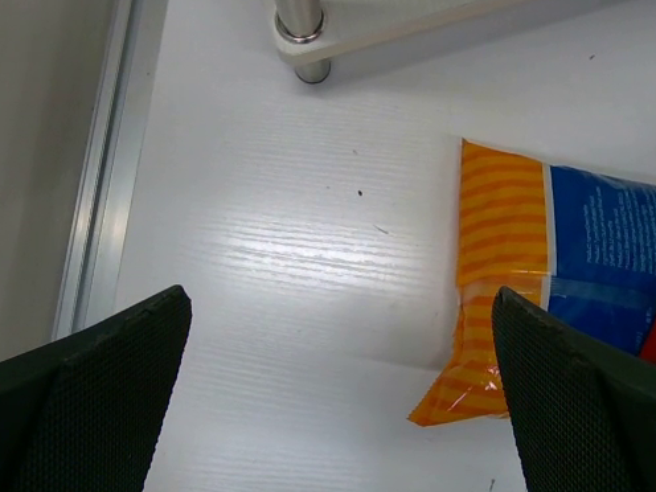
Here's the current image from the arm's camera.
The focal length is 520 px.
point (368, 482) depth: 34.0 centimeters.
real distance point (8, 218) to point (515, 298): 37.2 centimeters.
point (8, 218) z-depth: 38.0 centimeters.
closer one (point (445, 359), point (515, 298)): Point (515, 298).
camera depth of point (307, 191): 36.1 centimeters.
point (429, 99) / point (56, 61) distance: 27.6 centimeters.
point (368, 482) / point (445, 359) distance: 9.4 centimeters.
